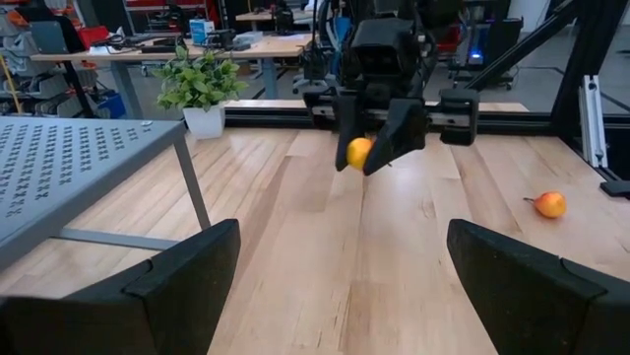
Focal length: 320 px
Is the fruit near 359,147 to your left, gripper-wise? Return JSON.
Answer:
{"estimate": false}
In this picture, how far from the camera is the fruit near 359,147 in centimetres? Return JSON.
Answer:
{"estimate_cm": 29.6}
